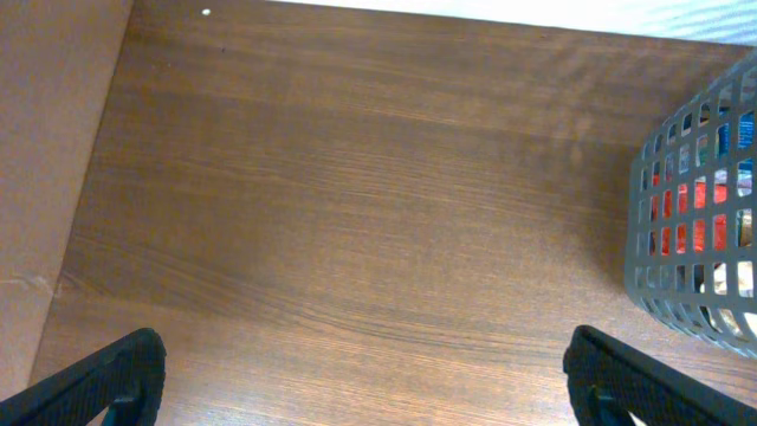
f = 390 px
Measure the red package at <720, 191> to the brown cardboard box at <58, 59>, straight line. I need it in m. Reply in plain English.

0.677 m or so.

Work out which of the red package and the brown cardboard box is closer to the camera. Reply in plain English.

The red package, it seems.

